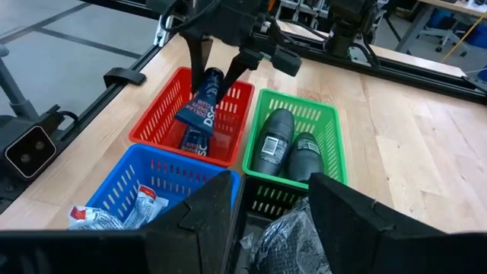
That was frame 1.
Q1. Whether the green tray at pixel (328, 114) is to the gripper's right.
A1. Yes

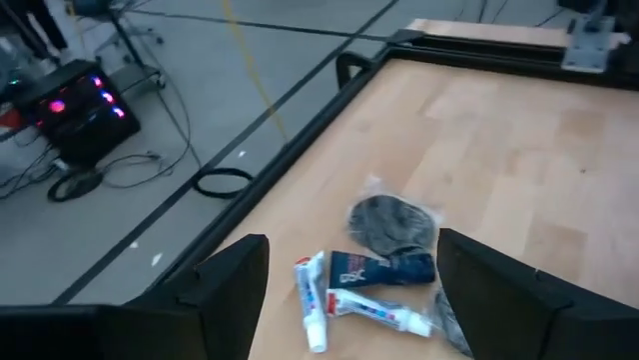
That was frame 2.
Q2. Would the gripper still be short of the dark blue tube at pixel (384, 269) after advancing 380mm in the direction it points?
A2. No

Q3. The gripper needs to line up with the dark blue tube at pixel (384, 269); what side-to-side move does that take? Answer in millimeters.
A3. That's 47mm to the right.

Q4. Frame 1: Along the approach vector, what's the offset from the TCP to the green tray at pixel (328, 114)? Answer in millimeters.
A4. I'd say 245mm.

